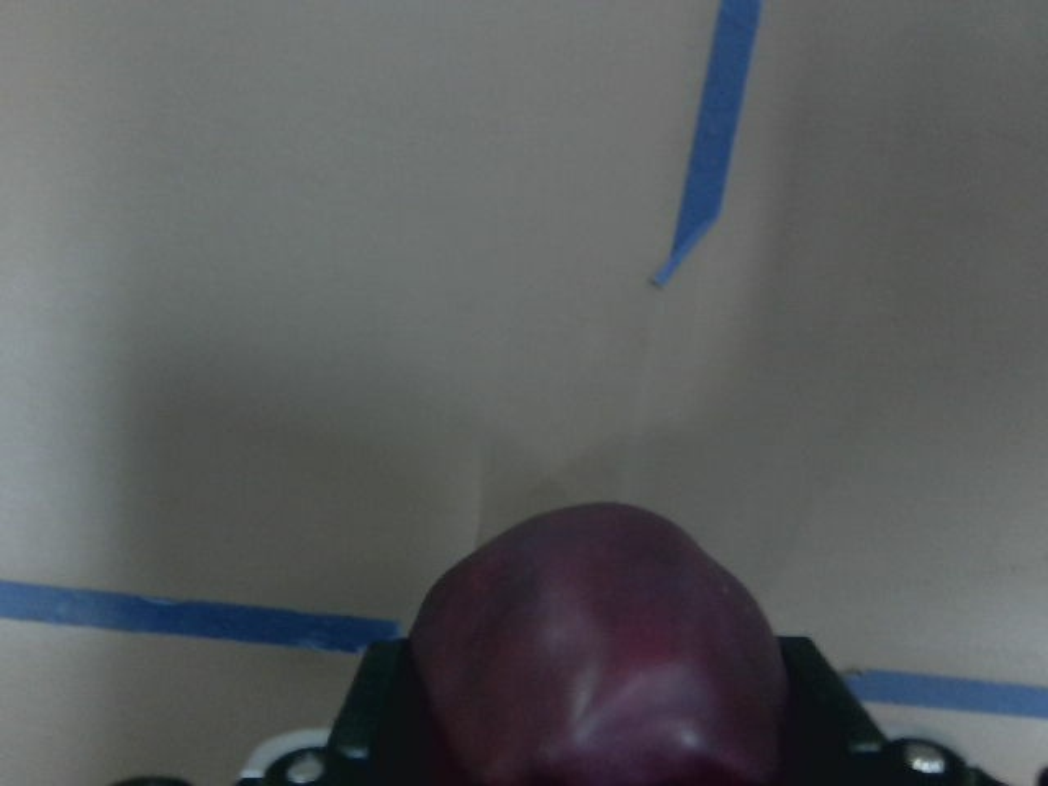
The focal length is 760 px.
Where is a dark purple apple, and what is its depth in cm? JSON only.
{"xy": [591, 654], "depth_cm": 13.1}
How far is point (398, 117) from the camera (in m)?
0.174
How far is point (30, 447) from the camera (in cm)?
18.1
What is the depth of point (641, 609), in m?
0.137
